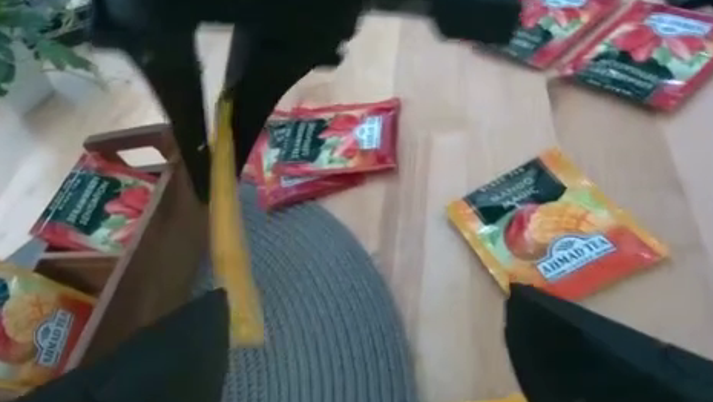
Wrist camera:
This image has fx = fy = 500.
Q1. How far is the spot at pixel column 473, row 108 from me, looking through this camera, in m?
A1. 0.309 m

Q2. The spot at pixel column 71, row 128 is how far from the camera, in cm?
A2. 47.3 cm

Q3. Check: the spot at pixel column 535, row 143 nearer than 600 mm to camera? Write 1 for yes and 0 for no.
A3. 1

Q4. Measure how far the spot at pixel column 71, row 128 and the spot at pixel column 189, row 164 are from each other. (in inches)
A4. 14.9 in

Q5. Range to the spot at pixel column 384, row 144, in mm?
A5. 302 mm

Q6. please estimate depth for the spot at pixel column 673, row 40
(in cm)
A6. 28.5 cm

